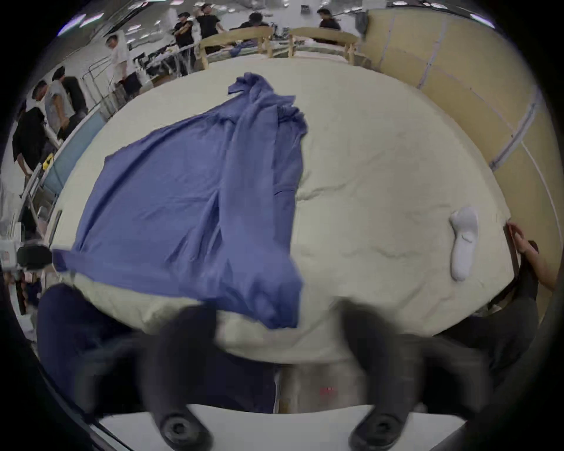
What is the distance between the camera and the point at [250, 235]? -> 0.171 m.
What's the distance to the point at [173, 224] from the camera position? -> 0.187 m.
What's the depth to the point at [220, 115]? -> 0.283 m.
